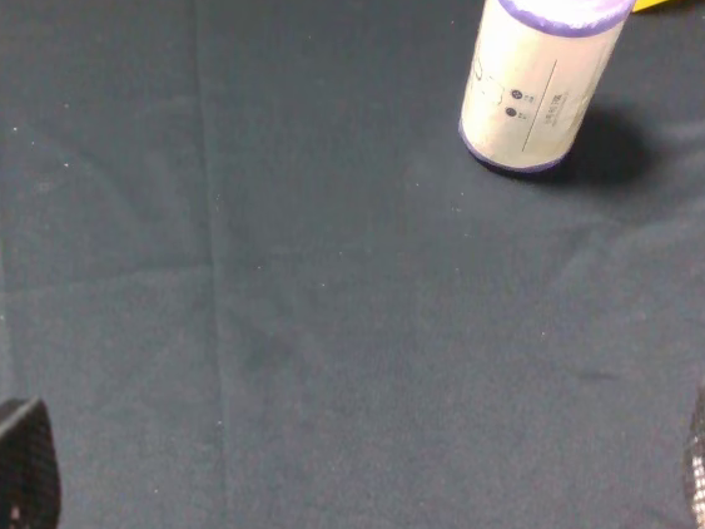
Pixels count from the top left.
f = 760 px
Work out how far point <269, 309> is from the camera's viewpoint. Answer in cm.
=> 38.6
